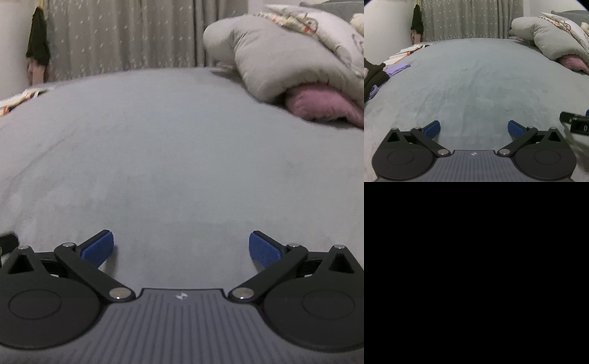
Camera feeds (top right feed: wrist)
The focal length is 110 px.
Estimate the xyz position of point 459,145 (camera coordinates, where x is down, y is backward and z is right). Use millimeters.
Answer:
(63, -121, -18)

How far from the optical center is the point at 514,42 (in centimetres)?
88.1

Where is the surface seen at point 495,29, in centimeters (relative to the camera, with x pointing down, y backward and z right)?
(-143.4, -184.7, 46.5)

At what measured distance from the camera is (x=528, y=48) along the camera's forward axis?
0.70m

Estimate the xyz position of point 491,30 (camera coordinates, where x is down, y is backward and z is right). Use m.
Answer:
(-1.408, -1.885, 0.368)

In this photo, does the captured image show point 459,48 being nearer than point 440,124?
No

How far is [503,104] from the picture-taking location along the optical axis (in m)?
0.18

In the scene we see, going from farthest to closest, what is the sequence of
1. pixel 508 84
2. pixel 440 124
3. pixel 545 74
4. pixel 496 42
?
pixel 496 42 > pixel 545 74 > pixel 508 84 > pixel 440 124

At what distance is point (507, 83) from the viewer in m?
0.24

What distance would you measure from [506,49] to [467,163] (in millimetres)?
660

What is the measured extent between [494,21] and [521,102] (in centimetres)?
225.8

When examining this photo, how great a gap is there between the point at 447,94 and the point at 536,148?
0.19 metres

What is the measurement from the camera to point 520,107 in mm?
173

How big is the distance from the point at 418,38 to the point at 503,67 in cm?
226.4

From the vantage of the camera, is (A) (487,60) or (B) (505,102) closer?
(B) (505,102)

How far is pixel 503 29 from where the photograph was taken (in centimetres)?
182.8

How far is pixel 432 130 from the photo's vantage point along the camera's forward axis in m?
0.11

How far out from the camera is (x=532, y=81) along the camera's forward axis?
0.25 metres

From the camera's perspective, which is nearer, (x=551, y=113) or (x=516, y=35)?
(x=551, y=113)

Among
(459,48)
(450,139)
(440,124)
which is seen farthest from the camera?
(459,48)

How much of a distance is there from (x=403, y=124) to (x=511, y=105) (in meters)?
0.20

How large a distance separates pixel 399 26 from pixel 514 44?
212.1cm

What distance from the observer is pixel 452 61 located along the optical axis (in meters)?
0.40
